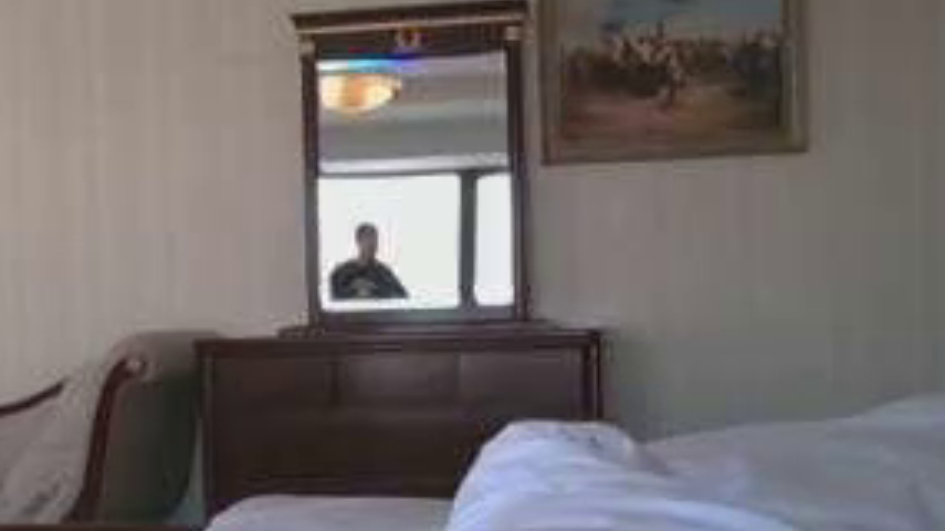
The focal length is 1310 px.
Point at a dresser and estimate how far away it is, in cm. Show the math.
Location: (310, 413)
Opposite edges: (203, 425), (600, 397)
Apparent size = √((600 - 203)² + (425 - 397)²) = 398 px
Physical size ≈ 114.2 cm
Depth = focal length · physical size / apparent size = 1310 · 114.2 / 398 = 375.9 cm
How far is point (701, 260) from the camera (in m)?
4.006
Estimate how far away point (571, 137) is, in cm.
404.7
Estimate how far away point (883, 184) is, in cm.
390.1
